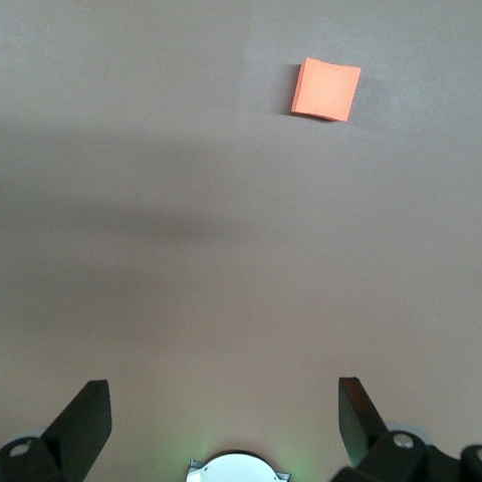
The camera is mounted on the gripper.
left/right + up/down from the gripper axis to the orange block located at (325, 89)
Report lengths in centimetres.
10.0 centimetres right, then 20.1 centimetres up
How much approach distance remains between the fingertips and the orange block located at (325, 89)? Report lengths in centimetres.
Roughly 30.5 centimetres
